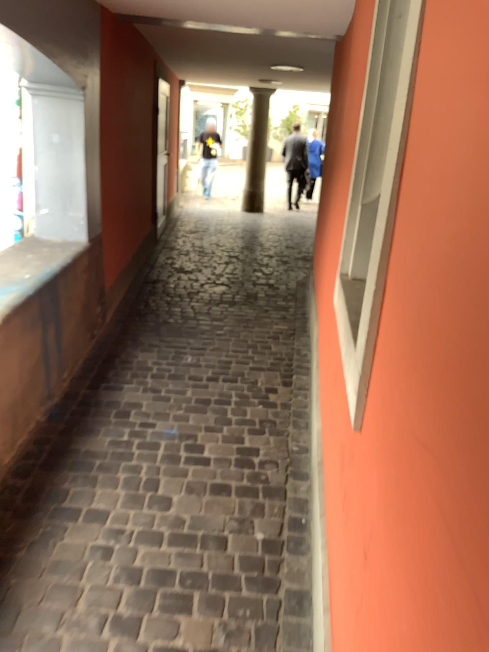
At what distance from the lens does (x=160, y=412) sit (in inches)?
107

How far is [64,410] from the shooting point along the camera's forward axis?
2.67 metres

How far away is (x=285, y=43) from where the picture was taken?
4.53 metres

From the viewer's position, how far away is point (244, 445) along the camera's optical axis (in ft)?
8.13

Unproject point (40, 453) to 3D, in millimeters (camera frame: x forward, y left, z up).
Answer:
(2281, 845, -561)

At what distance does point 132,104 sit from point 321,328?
123 inches

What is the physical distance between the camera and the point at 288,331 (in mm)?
3994

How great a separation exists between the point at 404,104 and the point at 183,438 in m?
1.88

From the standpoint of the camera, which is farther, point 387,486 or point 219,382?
point 219,382

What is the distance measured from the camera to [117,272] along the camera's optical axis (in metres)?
4.30

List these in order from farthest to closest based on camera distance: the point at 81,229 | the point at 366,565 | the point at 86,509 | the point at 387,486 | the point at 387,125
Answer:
the point at 81,229 > the point at 86,509 > the point at 387,125 > the point at 366,565 > the point at 387,486

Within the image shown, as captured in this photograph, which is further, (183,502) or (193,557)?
(183,502)

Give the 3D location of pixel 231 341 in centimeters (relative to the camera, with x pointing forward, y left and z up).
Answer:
(370, 8, -15)

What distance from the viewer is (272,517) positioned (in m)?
2.02

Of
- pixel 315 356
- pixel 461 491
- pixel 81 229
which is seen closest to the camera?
pixel 461 491

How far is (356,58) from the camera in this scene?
265 centimetres

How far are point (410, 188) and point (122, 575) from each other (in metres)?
1.45

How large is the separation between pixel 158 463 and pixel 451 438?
1891mm

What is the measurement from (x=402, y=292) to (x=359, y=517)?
0.47 meters

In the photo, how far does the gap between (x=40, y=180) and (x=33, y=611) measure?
236 centimetres

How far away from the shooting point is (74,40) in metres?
2.84

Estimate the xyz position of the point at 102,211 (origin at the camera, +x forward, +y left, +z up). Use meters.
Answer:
(3.48, 0.90, 0.68)

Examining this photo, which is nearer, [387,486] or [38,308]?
[387,486]
